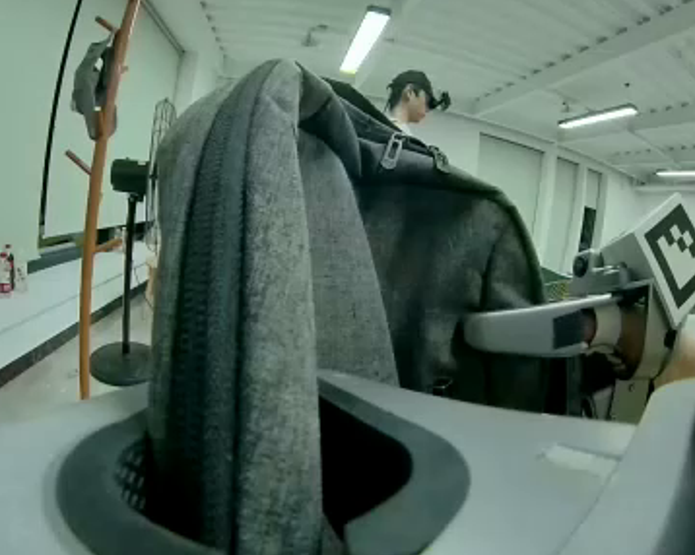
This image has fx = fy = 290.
point column 490, row 173 depth estimate (metres): 4.4
closest to lens, point column 37, row 72 or point column 121, row 18: point column 37, row 72
true distance point column 121, row 18 to point column 513, row 173 (metres): 5.3
closest between point column 398, row 30 and point column 8, row 394: point column 8, row 394
point column 478, row 24 depth from viewpoint (metres): 2.2
direct distance point column 37, row 72–point column 8, row 394 (metres): 1.7
depth reading for point column 513, row 173 (metres): 4.4
point-to-point distance point column 478, row 24–point column 398, row 30 (metres): 0.8
